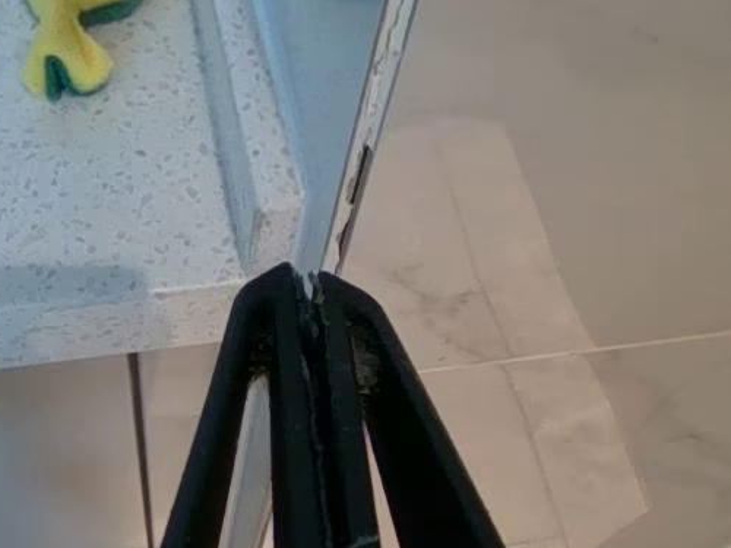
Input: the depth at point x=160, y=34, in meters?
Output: about 0.366 meters
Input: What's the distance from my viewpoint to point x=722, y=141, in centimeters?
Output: about 27.4 centimeters
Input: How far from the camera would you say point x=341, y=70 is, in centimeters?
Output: about 23.5 centimeters
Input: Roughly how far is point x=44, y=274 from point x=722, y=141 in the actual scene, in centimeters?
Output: about 20.8 centimeters
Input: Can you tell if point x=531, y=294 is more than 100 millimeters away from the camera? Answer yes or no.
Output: yes
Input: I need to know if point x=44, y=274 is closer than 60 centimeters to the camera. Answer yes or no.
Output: yes
